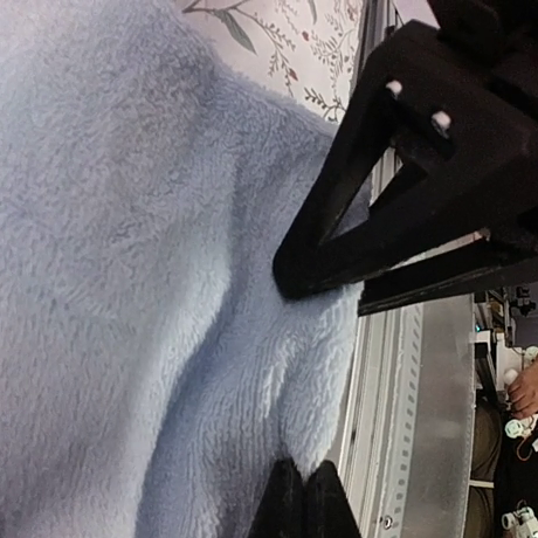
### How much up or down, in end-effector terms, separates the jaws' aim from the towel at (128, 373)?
Up: 3 cm.

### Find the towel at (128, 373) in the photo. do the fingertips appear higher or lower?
Lower.

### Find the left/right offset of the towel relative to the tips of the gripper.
Left: 4 cm.

